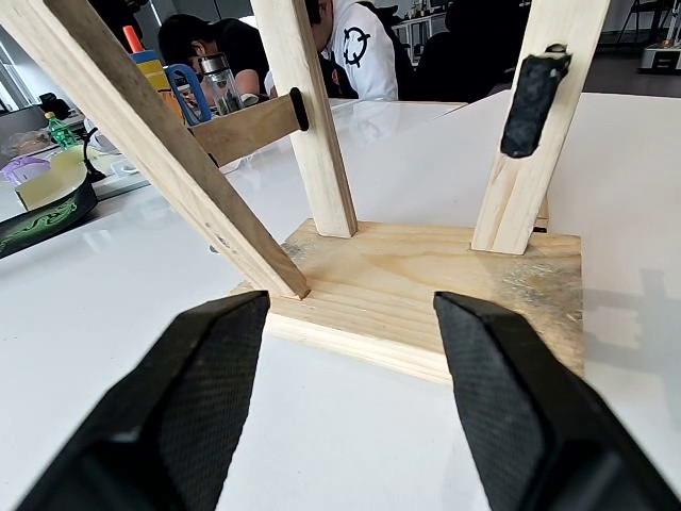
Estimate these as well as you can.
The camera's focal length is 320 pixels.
Estimate how far from the lens the seat board at pixel [426, 289] is.
A. 4.7 inches
B. 15.1 inches
C. 27.1 inches
D. 8.4 inches
D
i need the depth for point [520, 88]
A. 5.5 inches
B. 10.7 inches
C. 20.6 inches
A
From this vantage point, how far off is point [237, 390]?
A. 3.1 inches
B. 1.6 inches
A
